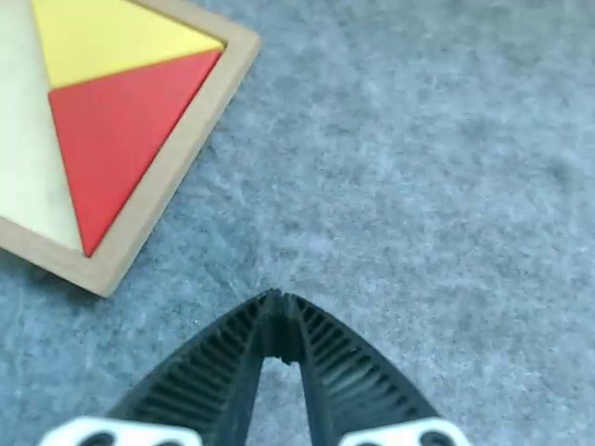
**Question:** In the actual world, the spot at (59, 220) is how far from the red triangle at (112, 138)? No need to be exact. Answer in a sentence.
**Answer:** The direct distance between the spot at (59, 220) and the red triangle at (112, 138) works out to 4 cm.

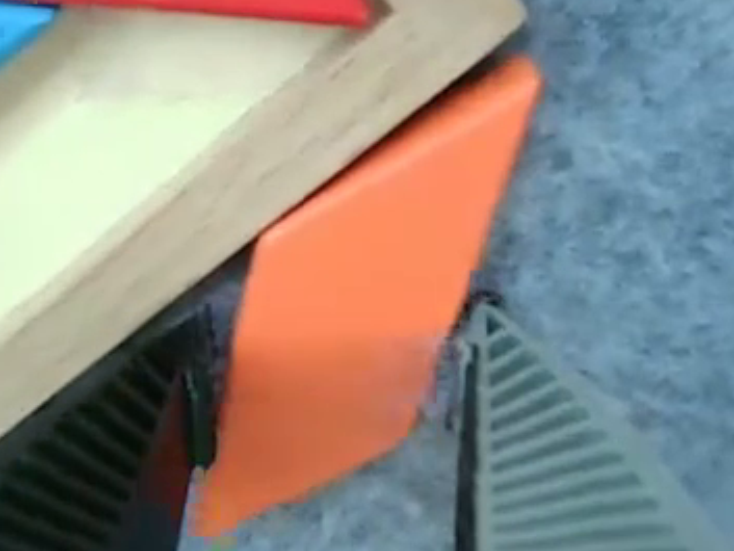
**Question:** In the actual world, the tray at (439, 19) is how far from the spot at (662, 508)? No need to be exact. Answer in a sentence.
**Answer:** The direct distance between the tray at (439, 19) and the spot at (662, 508) works out to 5 cm.

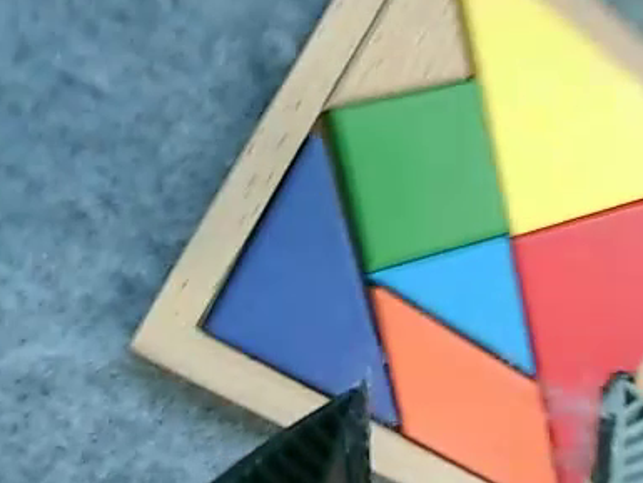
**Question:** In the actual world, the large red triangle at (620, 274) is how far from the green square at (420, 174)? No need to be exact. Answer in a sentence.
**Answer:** The direct distance between the large red triangle at (620, 274) and the green square at (420, 174) works out to 6 cm.

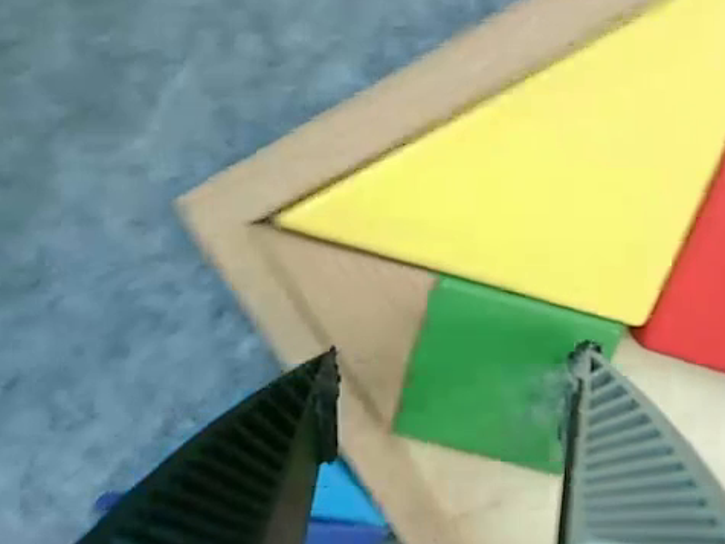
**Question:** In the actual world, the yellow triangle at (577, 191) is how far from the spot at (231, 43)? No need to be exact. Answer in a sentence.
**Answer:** The direct distance between the yellow triangle at (577, 191) and the spot at (231, 43) works out to 6 cm.

